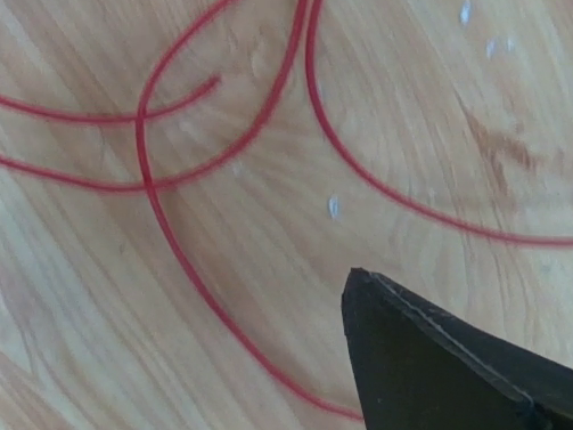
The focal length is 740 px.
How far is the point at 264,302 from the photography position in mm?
194

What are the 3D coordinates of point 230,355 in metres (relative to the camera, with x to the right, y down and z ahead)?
(-0.016, 0.037, 0.196)

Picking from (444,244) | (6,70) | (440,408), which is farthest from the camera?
(444,244)

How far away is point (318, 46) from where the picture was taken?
17.5cm

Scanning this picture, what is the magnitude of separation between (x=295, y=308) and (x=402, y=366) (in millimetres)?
77

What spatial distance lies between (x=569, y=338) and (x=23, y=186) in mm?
155

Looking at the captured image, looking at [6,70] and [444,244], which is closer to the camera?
[6,70]

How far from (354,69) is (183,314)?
0.074 meters

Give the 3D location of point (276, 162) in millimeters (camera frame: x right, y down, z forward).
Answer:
(-3, -13, 182)

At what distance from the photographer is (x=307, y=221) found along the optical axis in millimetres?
189

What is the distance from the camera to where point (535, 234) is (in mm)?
207

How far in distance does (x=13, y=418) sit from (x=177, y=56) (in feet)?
0.340

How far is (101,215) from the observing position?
17.4 cm

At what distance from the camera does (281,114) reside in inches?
7.00

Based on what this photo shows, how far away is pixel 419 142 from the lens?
0.622ft

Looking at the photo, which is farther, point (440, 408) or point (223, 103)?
point (223, 103)

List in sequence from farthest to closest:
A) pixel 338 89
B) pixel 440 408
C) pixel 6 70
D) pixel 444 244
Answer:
pixel 444 244
pixel 338 89
pixel 6 70
pixel 440 408

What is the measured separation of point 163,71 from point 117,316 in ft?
0.208

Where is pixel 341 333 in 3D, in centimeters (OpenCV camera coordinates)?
(1.3, 3.2, 20.3)

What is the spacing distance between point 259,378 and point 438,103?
8.4 centimetres

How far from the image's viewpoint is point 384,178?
191mm

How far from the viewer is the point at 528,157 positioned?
0.199m
